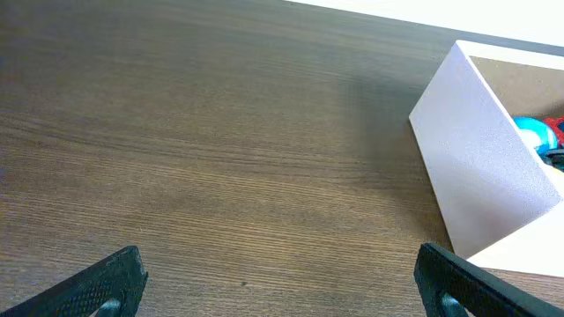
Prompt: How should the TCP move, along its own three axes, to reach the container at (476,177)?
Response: right 0.157 meters, down 0.042 meters and forward 0.129 meters

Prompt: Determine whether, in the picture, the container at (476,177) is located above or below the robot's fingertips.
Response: above

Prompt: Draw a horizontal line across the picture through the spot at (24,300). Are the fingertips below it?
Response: no

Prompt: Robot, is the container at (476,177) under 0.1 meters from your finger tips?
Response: no

